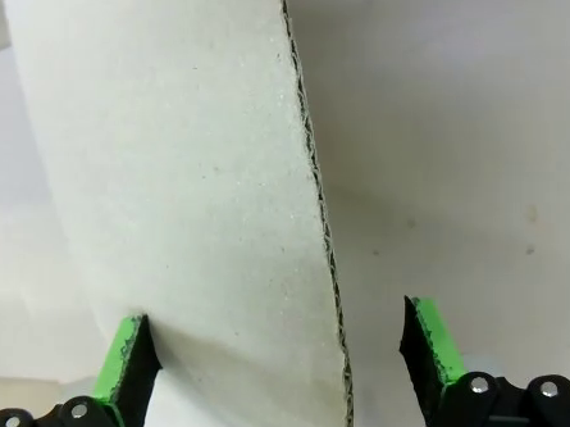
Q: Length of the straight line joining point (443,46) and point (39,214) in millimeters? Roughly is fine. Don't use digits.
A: two hundred sixty millimetres
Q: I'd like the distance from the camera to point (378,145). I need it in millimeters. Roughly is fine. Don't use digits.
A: two hundred forty-six millimetres
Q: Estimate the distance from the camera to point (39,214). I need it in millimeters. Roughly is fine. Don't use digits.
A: two hundred seventy-two millimetres
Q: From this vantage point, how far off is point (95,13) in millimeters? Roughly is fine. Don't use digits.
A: one hundred ten millimetres
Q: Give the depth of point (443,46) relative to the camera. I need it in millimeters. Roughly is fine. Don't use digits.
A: two hundred twenty-five millimetres
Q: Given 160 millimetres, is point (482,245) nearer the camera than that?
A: no
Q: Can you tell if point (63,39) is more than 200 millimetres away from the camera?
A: no
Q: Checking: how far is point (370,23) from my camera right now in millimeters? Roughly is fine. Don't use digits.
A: two hundred twenty-four millimetres
